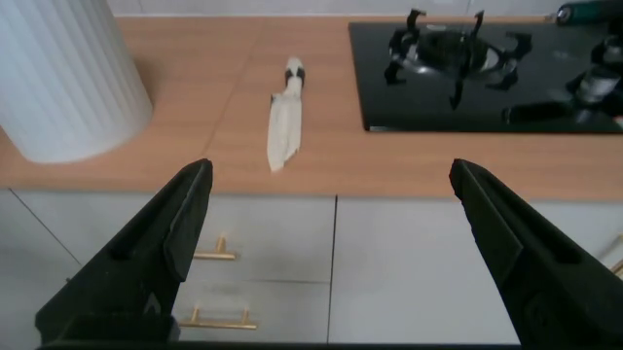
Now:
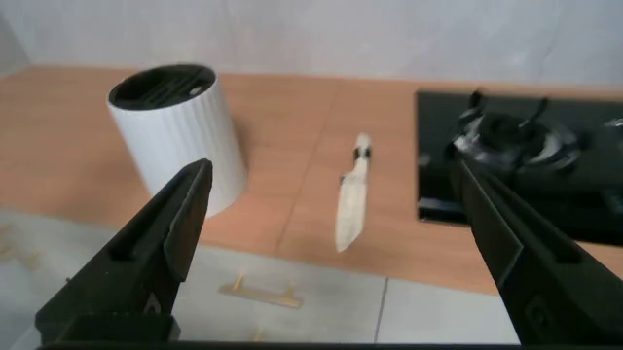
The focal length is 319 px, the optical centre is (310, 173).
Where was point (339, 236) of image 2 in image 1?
[272, 154]
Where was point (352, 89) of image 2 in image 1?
[280, 25]
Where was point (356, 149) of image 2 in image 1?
[288, 70]
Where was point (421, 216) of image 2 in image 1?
[368, 126]
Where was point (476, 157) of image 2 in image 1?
[419, 70]
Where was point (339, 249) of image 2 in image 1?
[273, 167]
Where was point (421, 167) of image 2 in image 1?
[362, 84]
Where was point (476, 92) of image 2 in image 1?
[411, 14]
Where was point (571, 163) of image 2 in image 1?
[514, 70]
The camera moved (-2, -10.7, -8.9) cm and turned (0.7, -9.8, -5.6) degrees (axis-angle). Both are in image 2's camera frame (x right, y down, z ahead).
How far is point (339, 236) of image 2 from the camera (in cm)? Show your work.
In image 1: (272, 154)
Lens distortion: small
Without the rotation = (272, 154) rotated by (-0.7, 9.8, 5.6) degrees = (329, 157)
Disparity in y = 157 - 236 = -79 px
Pixels from centre = 157 - 173 = -16 px
Depth = (focal length × move down - pixels from centre × move ahead) / disparity = (319 × (-10.7) - (-16) × (-8.9)) / (-79) = (-3413.3 - 142.4) / (-79) = -3555.7 / (-79) = 45.0 cm
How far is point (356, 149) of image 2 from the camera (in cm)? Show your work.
In image 1: (288, 70)
Lens distortion: small
Without the rotation = (288, 70) rotated by (-0.7, 9.8, 5.6) degrees = (353, 75)
Disparity in y = 75 - 149 = -74 px
Pixels from centre = 75 - 173 = -98 px
Depth = (focal length × move down - pixels from centre × move ahead) / disparity = (319 × (-10.7) - (-98) × (-8.9)) / (-74) = (-3413.3 - 872.2) / (-74) = -4285.5 / (-74) = 57.9 cm
